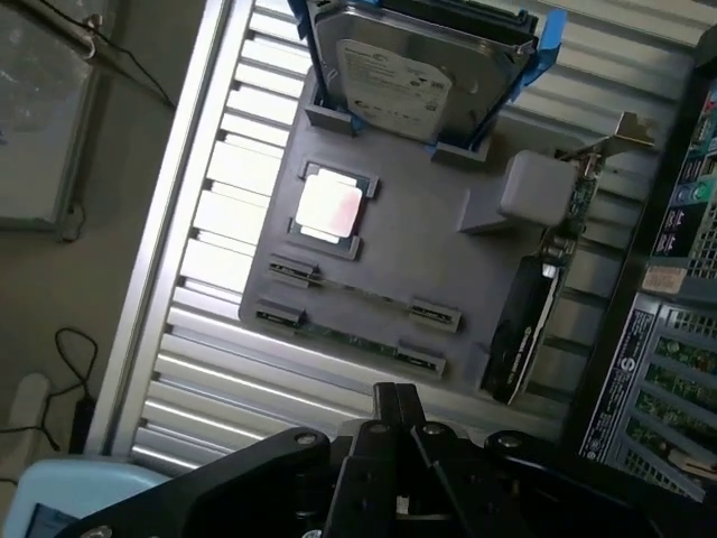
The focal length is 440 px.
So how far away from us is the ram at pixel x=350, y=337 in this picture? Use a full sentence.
The distance from the camera to the ram at pixel x=350, y=337 is 339 millimetres.

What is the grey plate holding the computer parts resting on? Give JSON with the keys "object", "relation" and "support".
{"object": "grey plate with computer parts", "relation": "on", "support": "ridged silver metal surface"}

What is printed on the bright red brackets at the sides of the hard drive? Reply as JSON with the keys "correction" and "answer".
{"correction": "The brackets at the sides of the hard drive are blue, not red.", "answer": "No printing can be made out on them."}

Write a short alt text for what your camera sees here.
A black gripper points toward computer parts held in a grey fixture on a ridged metal worktop.

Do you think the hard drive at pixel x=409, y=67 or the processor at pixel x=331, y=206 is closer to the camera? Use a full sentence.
In the comparison between the hard drive at pixel x=409, y=67 and the processor at pixel x=331, y=206, the closer to the camera is the hard drive.

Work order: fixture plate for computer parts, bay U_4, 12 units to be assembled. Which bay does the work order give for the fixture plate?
Bay U_4

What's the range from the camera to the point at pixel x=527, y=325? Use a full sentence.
The point at pixel x=527, y=325 appears at a camera distance of 261 millimetres.

